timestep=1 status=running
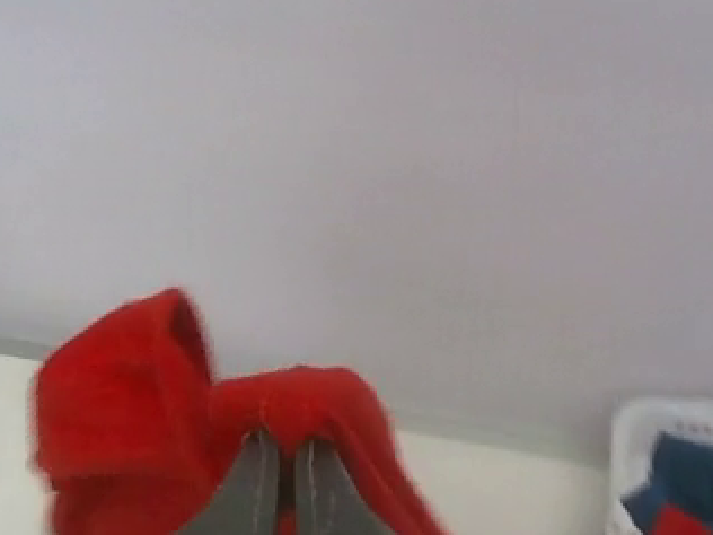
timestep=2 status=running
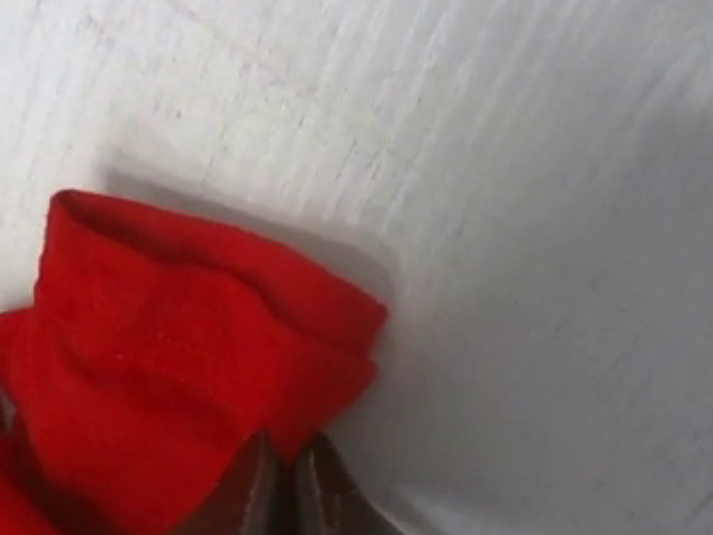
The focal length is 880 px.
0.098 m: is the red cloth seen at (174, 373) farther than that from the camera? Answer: yes
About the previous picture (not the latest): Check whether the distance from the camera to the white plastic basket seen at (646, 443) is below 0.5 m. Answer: no
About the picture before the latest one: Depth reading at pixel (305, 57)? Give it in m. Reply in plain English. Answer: 0.619 m or so.
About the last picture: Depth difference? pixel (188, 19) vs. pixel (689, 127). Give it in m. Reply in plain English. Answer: Estimated 0.033 m.
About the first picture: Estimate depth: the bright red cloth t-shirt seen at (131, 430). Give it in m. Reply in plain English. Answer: Somewhere near 0.150 m.
